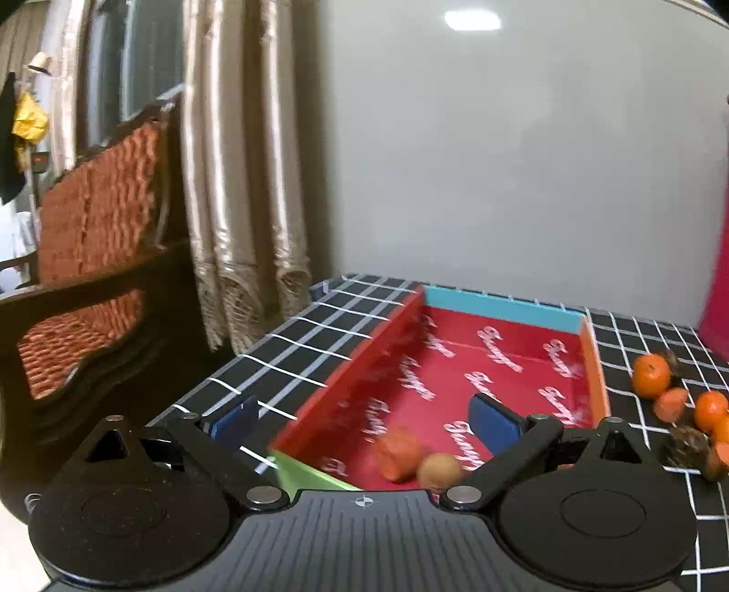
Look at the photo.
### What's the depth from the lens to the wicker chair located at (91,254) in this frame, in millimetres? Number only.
719

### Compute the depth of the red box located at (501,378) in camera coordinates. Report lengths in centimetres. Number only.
28.4

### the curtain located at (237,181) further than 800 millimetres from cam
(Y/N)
N.

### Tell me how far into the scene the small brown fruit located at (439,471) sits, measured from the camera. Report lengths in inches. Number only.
6.6

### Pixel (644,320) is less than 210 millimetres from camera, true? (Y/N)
N.

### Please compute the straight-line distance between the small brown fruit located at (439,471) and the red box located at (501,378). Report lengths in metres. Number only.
0.146

